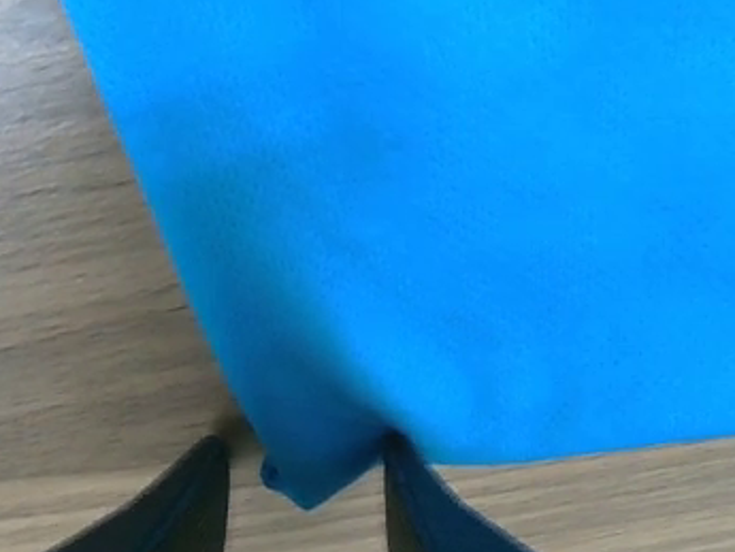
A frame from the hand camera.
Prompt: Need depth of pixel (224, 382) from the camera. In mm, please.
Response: approx. 139 millimeters

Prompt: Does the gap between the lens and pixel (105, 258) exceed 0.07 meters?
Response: yep

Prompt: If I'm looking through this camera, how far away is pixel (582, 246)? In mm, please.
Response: approx. 127 millimeters

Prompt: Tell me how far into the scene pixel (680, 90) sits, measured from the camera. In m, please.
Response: approx. 0.11 meters

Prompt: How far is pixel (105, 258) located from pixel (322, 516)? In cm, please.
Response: approx. 7 centimeters

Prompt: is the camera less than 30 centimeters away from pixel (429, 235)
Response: yep

